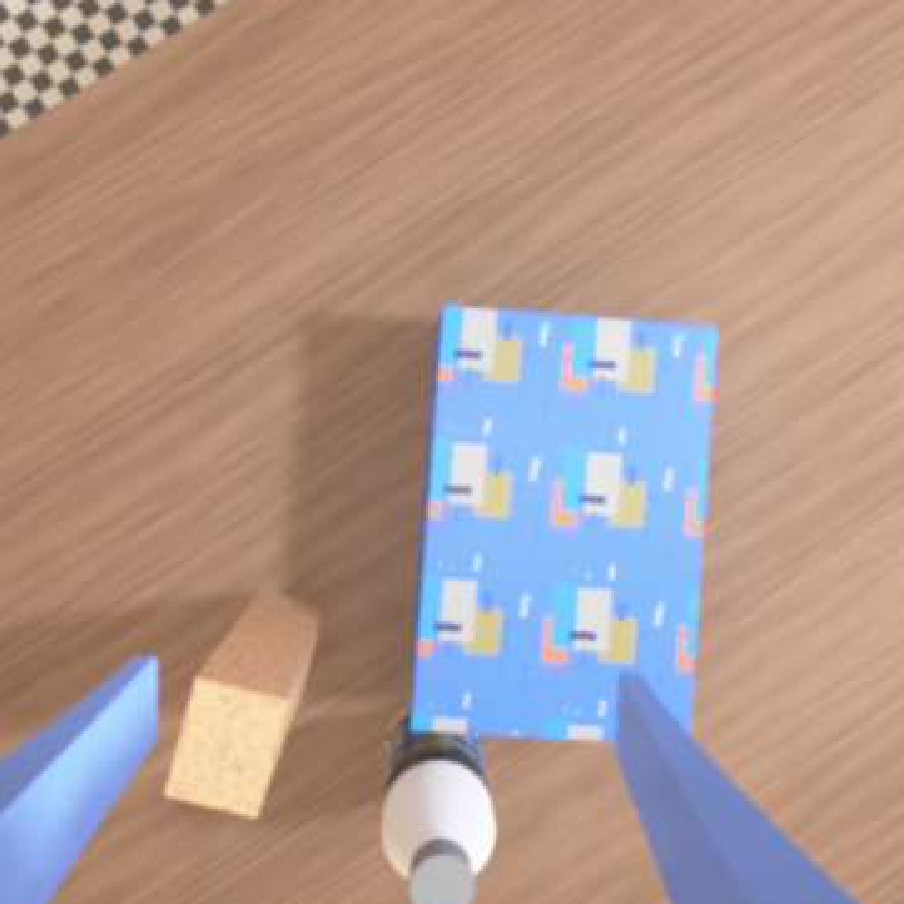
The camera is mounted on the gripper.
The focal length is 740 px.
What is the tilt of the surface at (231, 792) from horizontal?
0°
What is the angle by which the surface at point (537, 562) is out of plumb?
90°
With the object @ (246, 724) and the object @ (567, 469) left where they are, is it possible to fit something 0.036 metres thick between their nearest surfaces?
yes
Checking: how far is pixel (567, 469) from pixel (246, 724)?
0.201 metres
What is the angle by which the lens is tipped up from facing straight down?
6°
